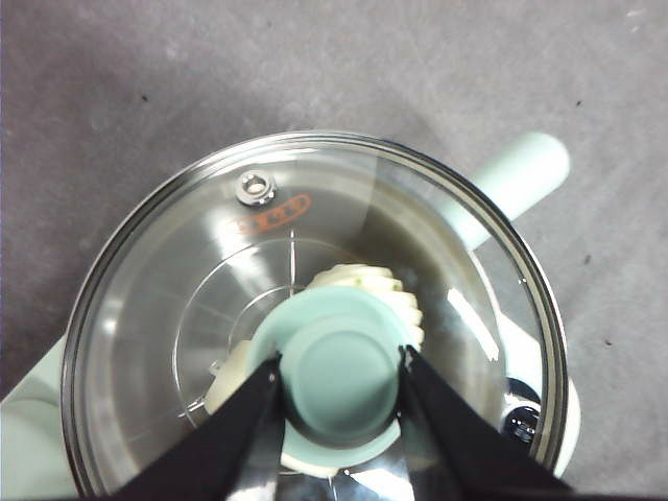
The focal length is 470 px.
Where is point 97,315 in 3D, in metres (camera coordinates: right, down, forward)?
(-0.085, 0.023, 0.167)

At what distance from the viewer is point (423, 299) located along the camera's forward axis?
19.4 centimetres

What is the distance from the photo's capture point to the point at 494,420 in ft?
0.58

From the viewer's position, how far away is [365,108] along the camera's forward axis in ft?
1.15

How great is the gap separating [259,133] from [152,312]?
0.18 meters

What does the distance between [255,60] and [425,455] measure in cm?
31.4

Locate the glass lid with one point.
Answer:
(365,280)

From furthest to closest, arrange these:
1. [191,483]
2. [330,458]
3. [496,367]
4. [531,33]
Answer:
1. [531,33]
2. [496,367]
3. [330,458]
4. [191,483]

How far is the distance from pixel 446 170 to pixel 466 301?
0.168 feet

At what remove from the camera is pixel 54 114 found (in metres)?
0.31

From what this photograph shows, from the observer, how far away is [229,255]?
197 millimetres

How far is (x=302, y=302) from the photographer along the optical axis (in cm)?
12.3

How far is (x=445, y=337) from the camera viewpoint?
0.616 feet

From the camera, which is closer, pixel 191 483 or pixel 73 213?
pixel 191 483

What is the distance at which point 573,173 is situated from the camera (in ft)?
1.21

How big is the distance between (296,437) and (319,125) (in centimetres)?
26.6

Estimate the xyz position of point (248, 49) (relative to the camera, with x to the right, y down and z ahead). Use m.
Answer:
(-0.067, -0.145, 0.341)

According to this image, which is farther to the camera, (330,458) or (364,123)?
(364,123)
